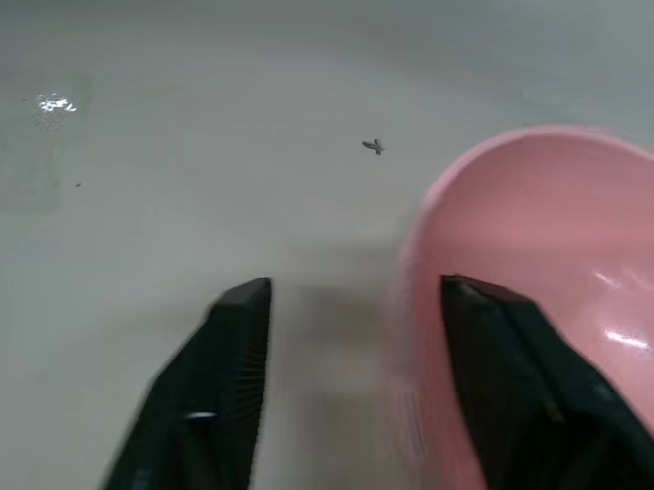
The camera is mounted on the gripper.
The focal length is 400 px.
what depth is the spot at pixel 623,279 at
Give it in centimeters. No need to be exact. approx. 15 centimeters
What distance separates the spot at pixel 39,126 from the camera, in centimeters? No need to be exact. approx. 15 centimeters
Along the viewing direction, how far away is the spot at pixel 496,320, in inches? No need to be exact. approx. 3 inches
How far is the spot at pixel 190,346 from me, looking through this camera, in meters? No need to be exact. approx. 0.07 meters
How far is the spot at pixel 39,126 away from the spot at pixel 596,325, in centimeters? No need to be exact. approx. 23 centimeters
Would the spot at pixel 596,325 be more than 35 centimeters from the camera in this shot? no
